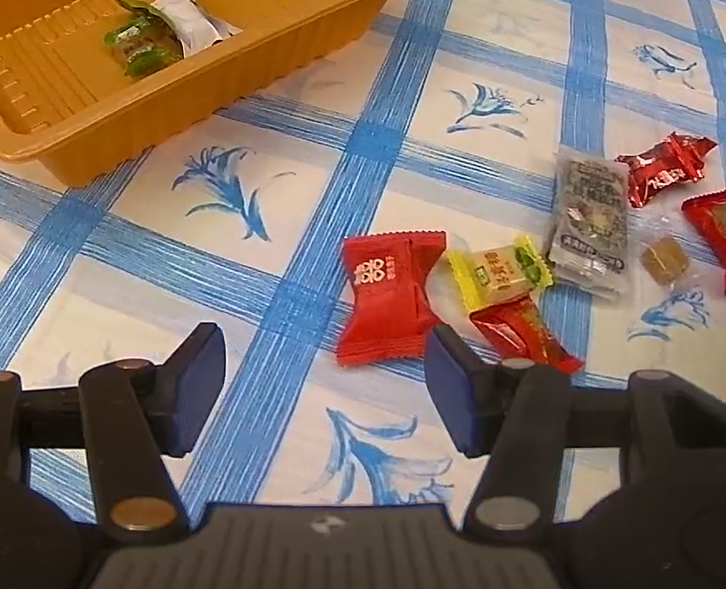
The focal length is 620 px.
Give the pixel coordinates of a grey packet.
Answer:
[589, 213]

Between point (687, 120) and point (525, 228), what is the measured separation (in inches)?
6.79

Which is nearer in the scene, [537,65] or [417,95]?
[417,95]

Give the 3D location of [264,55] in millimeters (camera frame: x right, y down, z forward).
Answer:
(-51, -124, 303)

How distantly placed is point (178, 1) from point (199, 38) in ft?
0.158

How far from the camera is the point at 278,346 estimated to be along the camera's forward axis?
0.262 metres

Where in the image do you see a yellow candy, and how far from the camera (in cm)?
[501,275], 27.9 cm

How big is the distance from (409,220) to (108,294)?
0.486 feet

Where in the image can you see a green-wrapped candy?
(140, 46)

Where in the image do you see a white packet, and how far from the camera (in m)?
(194,17), 0.329 m

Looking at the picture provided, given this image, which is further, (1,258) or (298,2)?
(298,2)

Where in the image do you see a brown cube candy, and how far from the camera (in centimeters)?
[664, 258], 29.7 centimeters

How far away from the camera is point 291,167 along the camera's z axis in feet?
1.029

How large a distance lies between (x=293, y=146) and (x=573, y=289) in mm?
162

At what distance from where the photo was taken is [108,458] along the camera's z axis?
0.240ft

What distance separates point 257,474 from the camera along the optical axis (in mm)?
232

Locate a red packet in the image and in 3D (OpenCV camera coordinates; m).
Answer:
[389, 296], at (0.011, 0.001, 0.253)

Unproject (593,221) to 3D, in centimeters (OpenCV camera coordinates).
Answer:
(11.4, -3.3, 29.0)

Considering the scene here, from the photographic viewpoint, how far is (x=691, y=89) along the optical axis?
1.279ft

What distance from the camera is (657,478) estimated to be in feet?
0.222

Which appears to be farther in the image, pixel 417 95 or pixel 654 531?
pixel 417 95

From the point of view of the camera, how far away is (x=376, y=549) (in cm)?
6.1

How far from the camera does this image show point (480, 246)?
30.2cm
